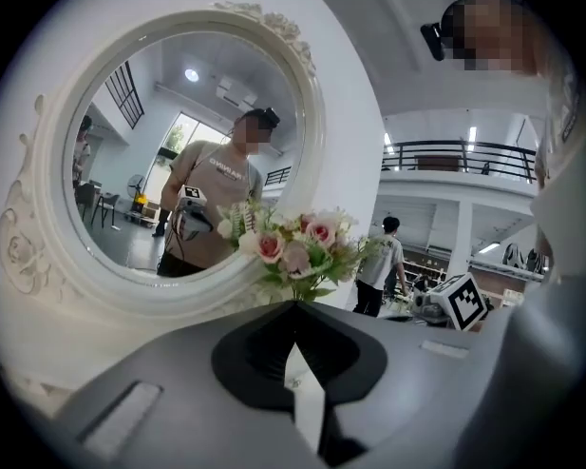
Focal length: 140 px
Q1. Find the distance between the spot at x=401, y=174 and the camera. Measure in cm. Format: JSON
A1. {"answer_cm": 216.5}

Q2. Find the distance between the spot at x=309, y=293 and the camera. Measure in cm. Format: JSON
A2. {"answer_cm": 25.5}

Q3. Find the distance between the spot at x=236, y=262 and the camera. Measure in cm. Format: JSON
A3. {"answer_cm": 25.5}

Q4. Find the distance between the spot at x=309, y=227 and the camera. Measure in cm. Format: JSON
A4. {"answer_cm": 17.3}

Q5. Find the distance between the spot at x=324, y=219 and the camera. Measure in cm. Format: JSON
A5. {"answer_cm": 17.8}

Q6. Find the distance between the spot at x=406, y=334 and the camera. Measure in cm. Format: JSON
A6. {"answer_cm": 4.6}

